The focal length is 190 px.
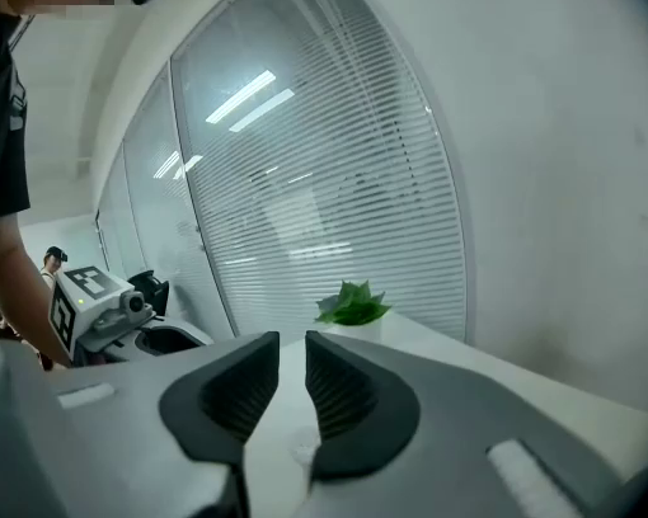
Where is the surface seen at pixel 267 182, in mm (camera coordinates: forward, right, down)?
(627, -198, -274)

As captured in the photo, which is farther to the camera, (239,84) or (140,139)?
(140,139)

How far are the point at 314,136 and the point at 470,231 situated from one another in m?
0.530

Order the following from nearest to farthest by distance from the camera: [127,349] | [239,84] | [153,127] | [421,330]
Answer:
[127,349] < [421,330] < [239,84] < [153,127]

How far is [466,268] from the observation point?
50.2 centimetres

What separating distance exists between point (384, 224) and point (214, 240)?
755 millimetres

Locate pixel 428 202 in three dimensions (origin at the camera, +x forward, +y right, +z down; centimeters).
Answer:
(48.8, 28.9, -14.6)

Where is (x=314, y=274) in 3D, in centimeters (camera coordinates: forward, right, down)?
(68.2, -3.3, 5.7)

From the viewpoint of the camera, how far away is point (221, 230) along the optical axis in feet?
2.573

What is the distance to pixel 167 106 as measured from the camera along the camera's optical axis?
2.149 feet

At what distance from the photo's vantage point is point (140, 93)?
2.227ft

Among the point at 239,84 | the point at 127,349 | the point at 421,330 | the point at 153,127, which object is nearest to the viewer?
the point at 127,349

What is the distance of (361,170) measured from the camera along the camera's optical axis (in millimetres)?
520

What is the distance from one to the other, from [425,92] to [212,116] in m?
0.810

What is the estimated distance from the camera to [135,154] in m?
0.917

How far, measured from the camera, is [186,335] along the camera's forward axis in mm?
176

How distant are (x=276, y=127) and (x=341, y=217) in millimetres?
382

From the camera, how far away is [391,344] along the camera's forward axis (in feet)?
1.361

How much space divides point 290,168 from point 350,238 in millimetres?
302

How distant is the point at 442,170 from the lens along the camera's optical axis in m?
0.449

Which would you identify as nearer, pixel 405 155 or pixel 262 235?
pixel 405 155

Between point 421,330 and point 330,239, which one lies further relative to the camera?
point 330,239

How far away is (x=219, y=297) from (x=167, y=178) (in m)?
0.763
